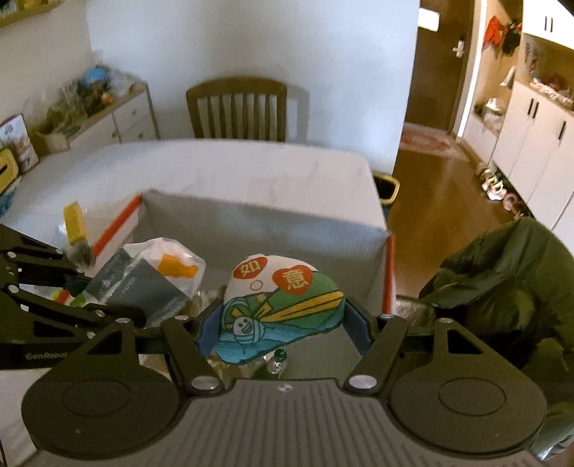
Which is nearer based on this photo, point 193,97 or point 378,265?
point 378,265

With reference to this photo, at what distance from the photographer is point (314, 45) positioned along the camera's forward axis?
88.2 centimetres

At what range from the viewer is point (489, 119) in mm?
1683

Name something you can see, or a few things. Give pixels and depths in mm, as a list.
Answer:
- wooden chair [237,108]: 1057 mm
- stuffed cloth pouch [283,305]: 119 mm
- olive jacket [502,287]: 405 mm

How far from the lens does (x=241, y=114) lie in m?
1.073

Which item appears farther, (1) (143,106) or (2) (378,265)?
(1) (143,106)

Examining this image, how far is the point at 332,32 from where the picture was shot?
0.828m

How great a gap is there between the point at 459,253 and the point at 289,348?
54.5 centimetres

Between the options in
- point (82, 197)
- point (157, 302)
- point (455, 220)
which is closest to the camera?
point (157, 302)

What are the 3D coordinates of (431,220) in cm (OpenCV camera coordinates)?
(90.0, -11.7, 146.8)

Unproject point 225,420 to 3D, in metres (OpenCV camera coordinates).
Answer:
(-0.012, 0.036, 0.043)

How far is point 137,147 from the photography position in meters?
0.586

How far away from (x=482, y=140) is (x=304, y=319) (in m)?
2.678

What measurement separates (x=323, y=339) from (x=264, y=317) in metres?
0.165

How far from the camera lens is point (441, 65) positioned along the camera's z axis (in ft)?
6.108

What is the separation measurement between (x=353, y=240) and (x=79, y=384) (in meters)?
0.225

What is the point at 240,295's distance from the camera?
0.124m

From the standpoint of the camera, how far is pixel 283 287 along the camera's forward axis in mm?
125
